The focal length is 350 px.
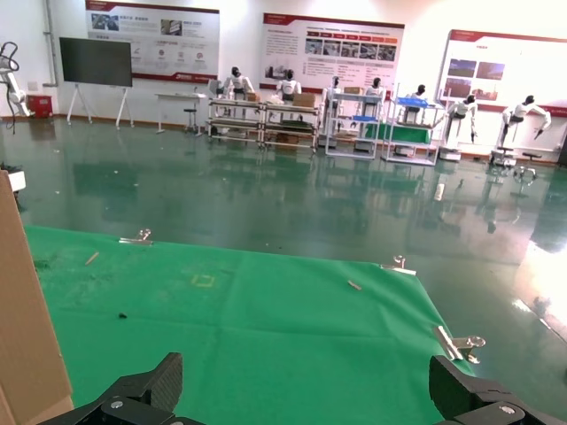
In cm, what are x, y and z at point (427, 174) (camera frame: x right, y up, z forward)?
(208.9, 58.8, 509.2)

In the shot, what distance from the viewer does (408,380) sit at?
0.452 m

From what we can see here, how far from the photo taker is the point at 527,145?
595.4cm

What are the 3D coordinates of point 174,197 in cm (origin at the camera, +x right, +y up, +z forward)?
(-111.2, 17.1, 349.5)

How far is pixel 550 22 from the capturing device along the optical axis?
5380 millimetres

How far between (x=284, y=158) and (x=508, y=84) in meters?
3.983

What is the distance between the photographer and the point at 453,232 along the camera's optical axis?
10.672 feet

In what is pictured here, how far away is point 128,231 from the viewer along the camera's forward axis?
2.701 m

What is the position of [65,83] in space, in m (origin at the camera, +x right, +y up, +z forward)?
(-4.315, 2.572, 6.725)

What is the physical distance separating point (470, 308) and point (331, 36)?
522.7 cm

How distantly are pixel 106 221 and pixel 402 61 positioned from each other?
17.341ft

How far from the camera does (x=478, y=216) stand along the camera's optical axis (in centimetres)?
374.0

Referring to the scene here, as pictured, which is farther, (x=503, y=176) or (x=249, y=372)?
(x=503, y=176)

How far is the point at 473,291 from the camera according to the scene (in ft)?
7.468

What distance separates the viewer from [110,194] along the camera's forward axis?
11.115 ft

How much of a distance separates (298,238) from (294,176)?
5.739 ft

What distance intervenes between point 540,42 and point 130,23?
6.966 metres

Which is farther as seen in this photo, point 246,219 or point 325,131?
point 325,131

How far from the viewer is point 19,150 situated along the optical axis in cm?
453.0

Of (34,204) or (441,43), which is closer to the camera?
(34,204)

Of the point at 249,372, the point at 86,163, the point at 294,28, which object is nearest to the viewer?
the point at 249,372

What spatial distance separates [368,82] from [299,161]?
210.9 centimetres

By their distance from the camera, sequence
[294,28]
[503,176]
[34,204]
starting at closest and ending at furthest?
[34,204]
[503,176]
[294,28]
